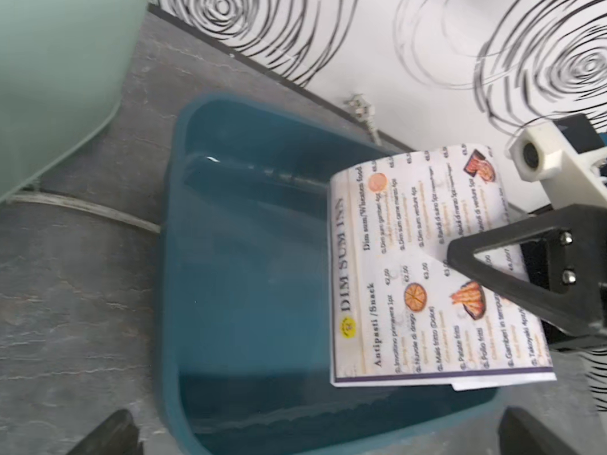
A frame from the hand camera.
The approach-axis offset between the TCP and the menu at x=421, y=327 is 11.0 centimeters.
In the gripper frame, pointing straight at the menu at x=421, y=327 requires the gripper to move down.
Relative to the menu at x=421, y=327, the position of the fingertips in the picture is lower.
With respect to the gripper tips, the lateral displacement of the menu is 6.3 centimeters right.
